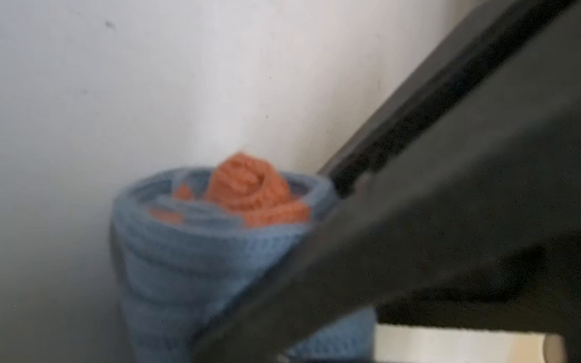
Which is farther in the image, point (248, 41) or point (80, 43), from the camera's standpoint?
point (248, 41)

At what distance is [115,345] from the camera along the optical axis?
79 millimetres

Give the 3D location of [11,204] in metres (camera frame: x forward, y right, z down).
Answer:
(0.063, -0.051, 0.004)

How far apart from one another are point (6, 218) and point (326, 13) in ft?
0.351

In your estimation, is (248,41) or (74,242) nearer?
(74,242)

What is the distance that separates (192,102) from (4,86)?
3.7cm

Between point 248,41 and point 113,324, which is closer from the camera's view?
point 113,324

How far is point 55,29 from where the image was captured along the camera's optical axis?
0.219 feet

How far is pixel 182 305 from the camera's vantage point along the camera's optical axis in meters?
0.058

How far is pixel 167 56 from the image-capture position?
8.4 cm

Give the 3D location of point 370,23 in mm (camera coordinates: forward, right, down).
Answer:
(148, 31, -57)

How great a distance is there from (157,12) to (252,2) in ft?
0.096

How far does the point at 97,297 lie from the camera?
7.6 centimetres

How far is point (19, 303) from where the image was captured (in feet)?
0.212

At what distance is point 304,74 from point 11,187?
86 mm

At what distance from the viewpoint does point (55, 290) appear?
0.069 m

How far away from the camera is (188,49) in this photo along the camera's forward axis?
8.7cm

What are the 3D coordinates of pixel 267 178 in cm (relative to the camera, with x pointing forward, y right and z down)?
(6.7, -0.4, 0.0)

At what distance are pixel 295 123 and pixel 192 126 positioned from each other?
1.51 inches

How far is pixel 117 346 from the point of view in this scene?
0.080m
